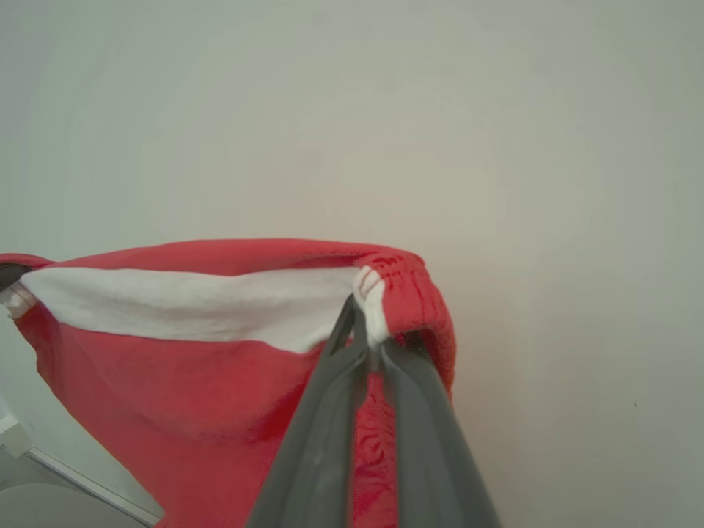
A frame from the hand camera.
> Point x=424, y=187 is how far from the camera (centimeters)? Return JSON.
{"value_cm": 22.6}
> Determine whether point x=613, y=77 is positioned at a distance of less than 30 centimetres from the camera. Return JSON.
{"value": true}
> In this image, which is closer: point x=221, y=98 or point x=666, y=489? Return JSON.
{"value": "point x=666, y=489"}
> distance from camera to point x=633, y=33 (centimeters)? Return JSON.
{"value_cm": 15.2}
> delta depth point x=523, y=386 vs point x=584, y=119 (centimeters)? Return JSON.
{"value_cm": 5.8}
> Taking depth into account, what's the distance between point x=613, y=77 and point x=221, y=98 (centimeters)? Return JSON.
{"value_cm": 26.1}
